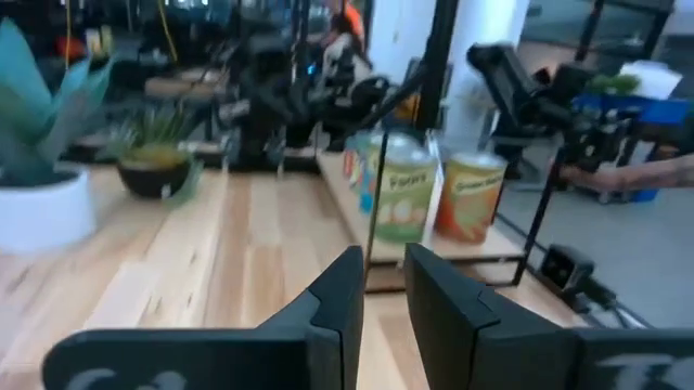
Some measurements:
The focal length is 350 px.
The width of the can at (475, 169) is 62mm.
The estimated length of the can at (475, 169) is 109mm.
